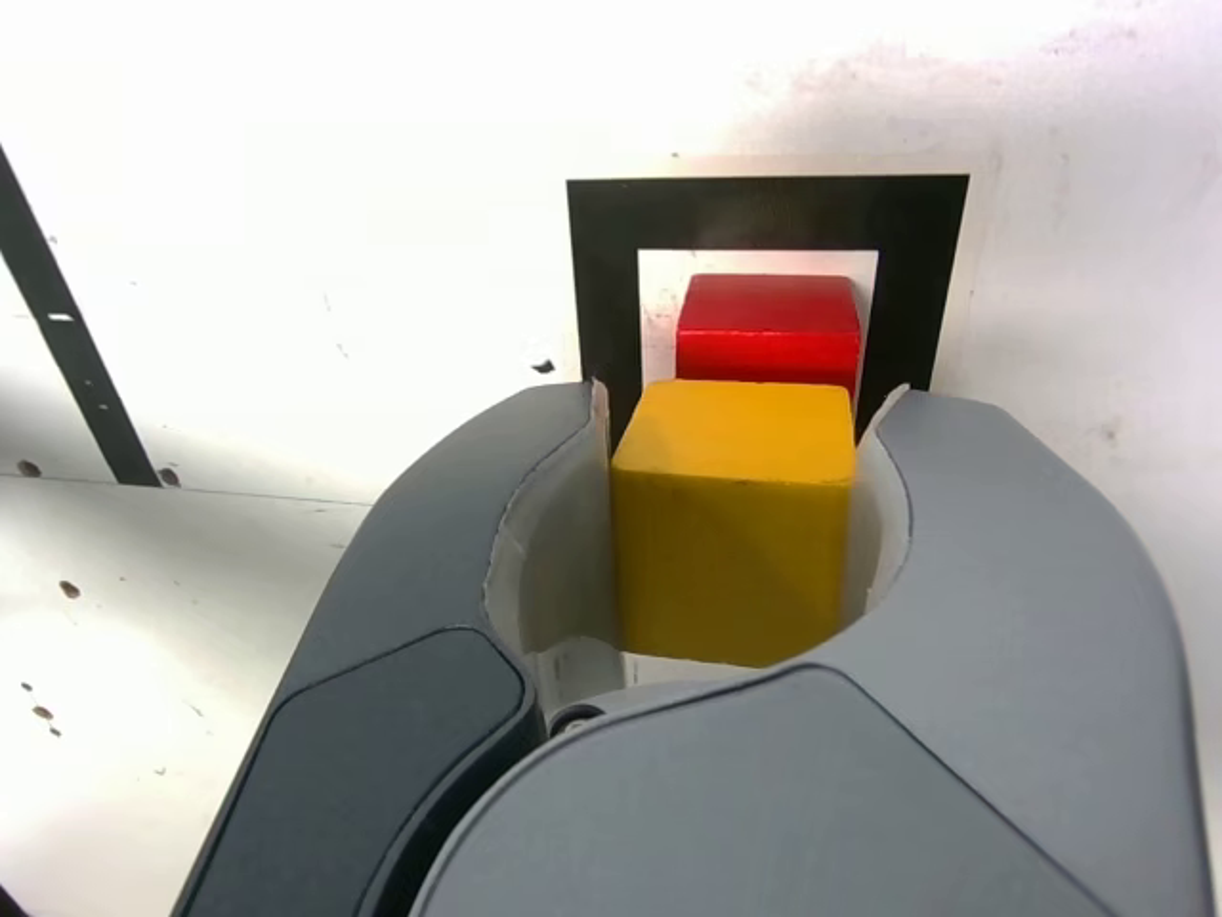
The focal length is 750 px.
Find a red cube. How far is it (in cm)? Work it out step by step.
Location: (768, 327)
Edge pixels: (680, 317), (863, 341)
Span in pixels = sqrt((863 - 680)**2 + (341 - 317)**2) = 185 px
Physical span ~ 4.1 cm
Distance = focal length * physical span / span in pixels = 750 * 4.1 / 185 = 16.6 cm
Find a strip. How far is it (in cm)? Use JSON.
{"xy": [67, 335], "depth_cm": 25.2}
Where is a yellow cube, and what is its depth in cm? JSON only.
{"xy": [734, 516], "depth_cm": 11.7}
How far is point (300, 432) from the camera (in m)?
0.254
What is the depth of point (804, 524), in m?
0.115
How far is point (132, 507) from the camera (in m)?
0.292
